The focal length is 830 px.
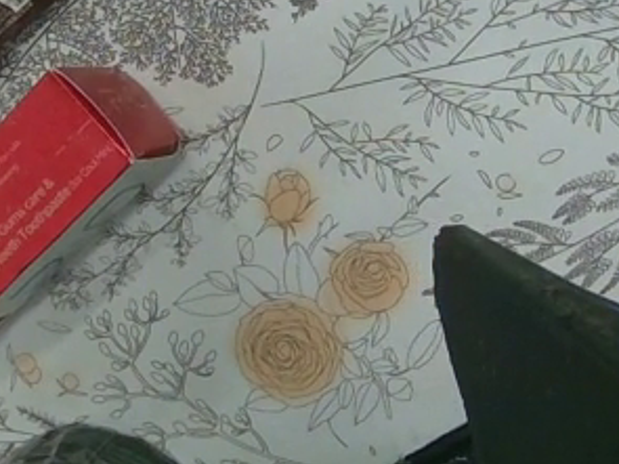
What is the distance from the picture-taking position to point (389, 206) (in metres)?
0.290

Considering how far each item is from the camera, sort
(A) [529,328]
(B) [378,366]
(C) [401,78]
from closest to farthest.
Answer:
(A) [529,328] < (C) [401,78] < (B) [378,366]

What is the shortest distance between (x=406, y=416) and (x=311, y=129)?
10.8cm

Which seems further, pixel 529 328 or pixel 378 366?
pixel 378 366

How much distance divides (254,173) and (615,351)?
0.683ft

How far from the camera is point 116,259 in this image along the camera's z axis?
12.19 inches

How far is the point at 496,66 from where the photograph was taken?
0.274 metres

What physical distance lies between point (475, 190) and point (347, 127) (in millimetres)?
47

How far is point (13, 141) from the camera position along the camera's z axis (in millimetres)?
253

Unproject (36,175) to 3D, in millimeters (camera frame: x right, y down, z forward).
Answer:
(-87, -18, 255)

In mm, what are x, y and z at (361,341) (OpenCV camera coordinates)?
(18, 38, 303)

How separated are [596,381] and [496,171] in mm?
190

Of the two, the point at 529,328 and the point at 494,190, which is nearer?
the point at 529,328

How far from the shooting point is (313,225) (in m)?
0.296

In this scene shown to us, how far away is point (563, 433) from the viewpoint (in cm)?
10.8

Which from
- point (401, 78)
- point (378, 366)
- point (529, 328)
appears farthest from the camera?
point (378, 366)

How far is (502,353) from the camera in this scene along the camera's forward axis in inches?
4.88

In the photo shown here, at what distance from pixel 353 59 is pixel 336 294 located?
8.3cm

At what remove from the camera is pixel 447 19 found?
272 mm

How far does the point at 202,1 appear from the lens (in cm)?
28.1

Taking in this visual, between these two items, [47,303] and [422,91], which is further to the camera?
[47,303]

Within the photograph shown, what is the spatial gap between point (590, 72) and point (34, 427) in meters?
0.247

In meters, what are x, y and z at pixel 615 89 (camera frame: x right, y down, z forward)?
(0.096, -0.046, 0.271)
